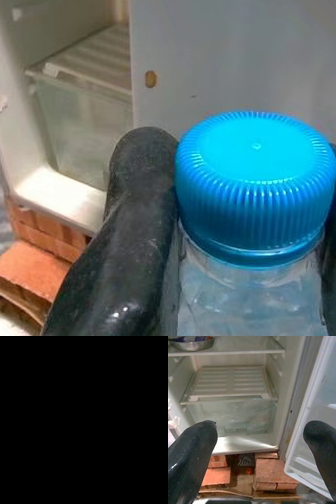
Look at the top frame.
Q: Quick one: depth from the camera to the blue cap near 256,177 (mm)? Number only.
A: 66
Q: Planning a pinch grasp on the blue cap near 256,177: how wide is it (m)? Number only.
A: 0.026
